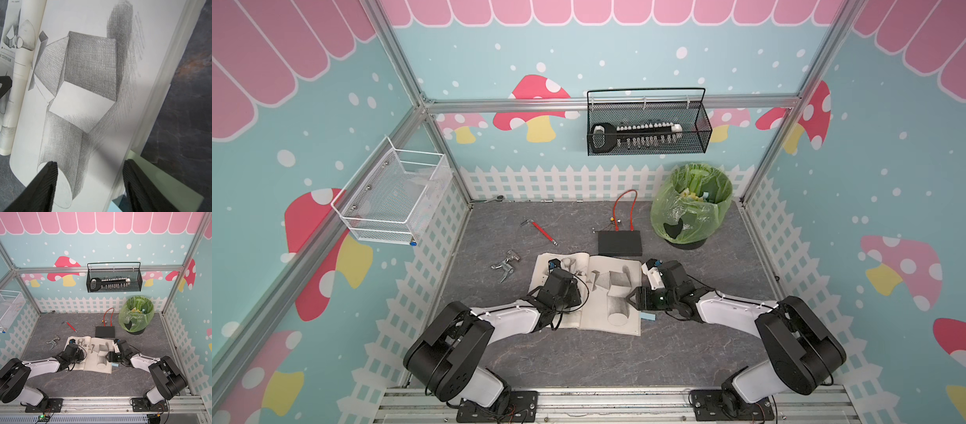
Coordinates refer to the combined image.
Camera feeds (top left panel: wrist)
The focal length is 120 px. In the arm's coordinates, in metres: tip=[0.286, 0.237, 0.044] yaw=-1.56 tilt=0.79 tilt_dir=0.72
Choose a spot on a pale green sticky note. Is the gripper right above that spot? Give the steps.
Pale green sticky note: pixel (162, 181)
Going straight down, the gripper lands at: (105, 160)
Error right in the image ≈ 0.047 m
Error up in the image ≈ -0.011 m
Image right, in the arm's axes = (cos(yaw), sin(yaw)) = (cos(-1.56), sin(-1.56)) = (0.011, -1.000)
Image up, in the arm's axes = (-sin(yaw), cos(yaw)) = (1.000, 0.011)
Move = error right · image right + error up · image up = 0.047 · (0.011, -1.000) + (-0.011) · (1.000, 0.011) = (-0.010, -0.047) m
Target = tip + move = (0.286, 0.237) + (-0.010, -0.047) = (0.276, 0.190) m
Length of the move = √((-0.010)² + (-0.047)²) = 0.048 m
Lined up (within 0.02 m)? 0.048 ≥ 0.02, so no
